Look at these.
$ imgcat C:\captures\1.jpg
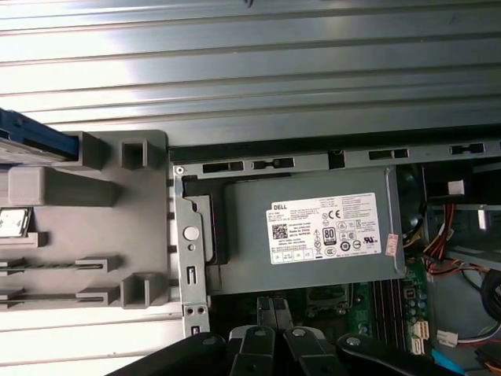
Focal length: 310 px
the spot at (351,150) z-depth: 0.210 m
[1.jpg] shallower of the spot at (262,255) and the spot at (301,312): the spot at (262,255)
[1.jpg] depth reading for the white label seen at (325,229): 0.216 m
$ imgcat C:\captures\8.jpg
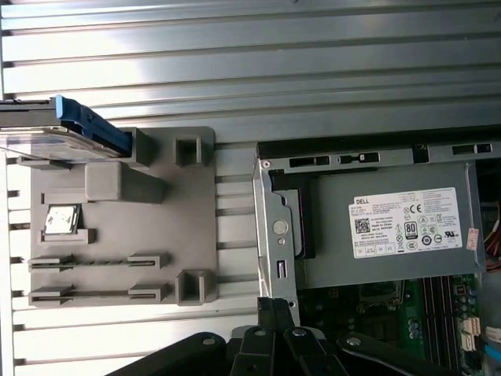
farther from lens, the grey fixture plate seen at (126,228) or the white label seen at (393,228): the grey fixture plate
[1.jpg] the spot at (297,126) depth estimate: 0.381 m
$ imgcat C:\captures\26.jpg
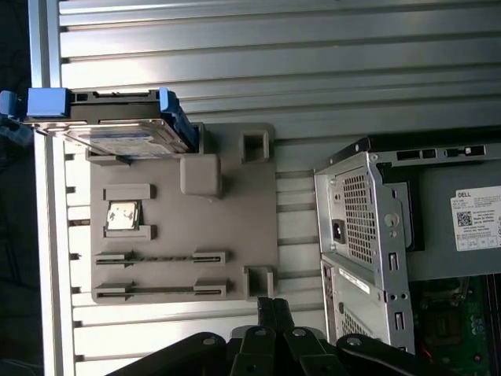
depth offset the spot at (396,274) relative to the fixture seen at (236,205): -0.169 m
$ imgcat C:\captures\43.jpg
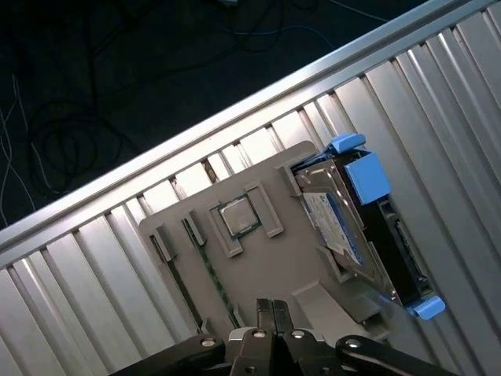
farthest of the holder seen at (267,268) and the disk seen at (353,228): the holder
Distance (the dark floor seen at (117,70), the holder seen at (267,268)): 1.137 m
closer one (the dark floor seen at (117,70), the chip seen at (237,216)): the chip
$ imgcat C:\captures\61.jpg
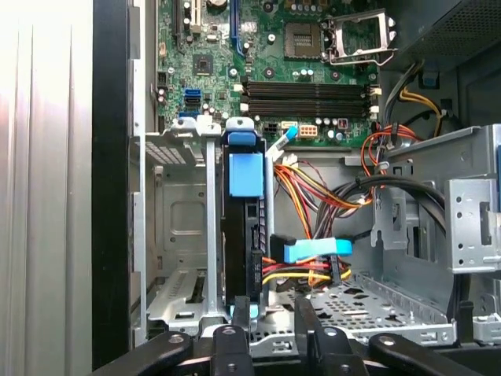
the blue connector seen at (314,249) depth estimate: 0.170 m
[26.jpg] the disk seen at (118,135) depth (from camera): 0.254 m
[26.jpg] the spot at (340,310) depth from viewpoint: 0.296 m
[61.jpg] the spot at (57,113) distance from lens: 0.339 m
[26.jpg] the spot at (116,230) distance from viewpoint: 0.352 m
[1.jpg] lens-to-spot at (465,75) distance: 0.387 m
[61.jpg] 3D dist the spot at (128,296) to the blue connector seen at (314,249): 0.105 m
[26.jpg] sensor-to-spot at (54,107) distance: 0.215 m
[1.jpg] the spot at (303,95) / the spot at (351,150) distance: 0.194 m
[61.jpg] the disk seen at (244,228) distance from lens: 0.196 m
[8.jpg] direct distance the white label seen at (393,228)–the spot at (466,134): 0.081 m
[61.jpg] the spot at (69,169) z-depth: 0.338 m
